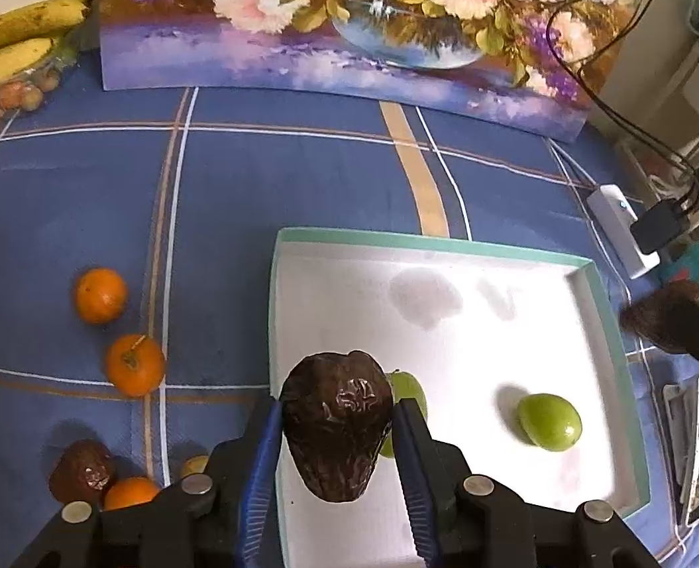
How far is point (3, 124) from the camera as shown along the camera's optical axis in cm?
26.7

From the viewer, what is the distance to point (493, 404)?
0.264 meters

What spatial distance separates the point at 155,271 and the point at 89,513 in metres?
0.210

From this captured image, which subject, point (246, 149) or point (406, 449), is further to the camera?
point (246, 149)

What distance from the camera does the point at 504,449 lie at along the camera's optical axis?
0.249 m

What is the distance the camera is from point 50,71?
272 millimetres

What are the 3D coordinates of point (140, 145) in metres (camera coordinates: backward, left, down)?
(-0.290, 0.171, -0.116)

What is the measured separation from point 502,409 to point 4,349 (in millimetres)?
342

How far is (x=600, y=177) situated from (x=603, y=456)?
1.239 feet

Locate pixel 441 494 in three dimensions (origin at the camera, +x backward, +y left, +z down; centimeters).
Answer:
(-7.1, -1.9, 4.1)

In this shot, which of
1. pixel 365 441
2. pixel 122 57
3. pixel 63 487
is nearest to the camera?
pixel 365 441

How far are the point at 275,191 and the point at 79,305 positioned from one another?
0.538ft

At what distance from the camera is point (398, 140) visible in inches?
14.46

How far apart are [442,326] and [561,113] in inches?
14.13

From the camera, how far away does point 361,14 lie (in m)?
0.321

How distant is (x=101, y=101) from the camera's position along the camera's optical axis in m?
0.308

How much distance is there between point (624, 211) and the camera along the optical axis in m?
0.399

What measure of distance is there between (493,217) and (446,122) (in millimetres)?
132

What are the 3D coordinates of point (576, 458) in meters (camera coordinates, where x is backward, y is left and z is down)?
(-0.259, -0.179, 0.133)

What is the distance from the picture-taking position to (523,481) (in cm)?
24.1

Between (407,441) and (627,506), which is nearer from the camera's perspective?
(407,441)

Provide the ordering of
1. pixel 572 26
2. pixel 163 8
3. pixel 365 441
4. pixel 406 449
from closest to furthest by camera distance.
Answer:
1. pixel 406 449
2. pixel 365 441
3. pixel 163 8
4. pixel 572 26

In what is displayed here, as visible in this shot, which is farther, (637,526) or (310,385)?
(637,526)
